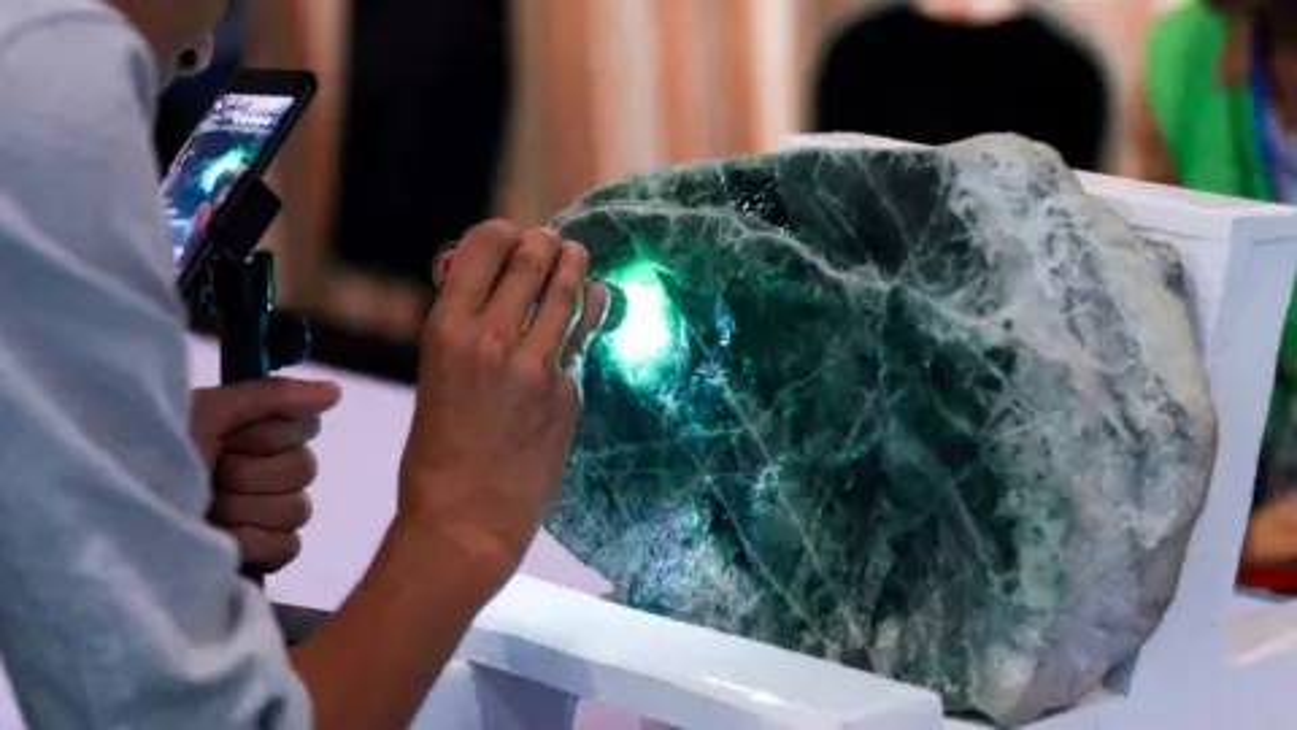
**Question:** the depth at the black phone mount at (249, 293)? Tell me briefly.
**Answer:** Roughly 1.76 metres from the viewpoint.

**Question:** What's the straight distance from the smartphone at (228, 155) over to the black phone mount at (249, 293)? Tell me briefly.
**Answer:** I get 0.09 metres.

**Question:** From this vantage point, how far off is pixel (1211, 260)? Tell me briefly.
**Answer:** Its depth is about 1.83 metres.

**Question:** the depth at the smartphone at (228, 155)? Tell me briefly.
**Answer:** Depth: 1.79 metres.

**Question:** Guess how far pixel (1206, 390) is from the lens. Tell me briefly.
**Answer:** I'd say 1.79 metres.

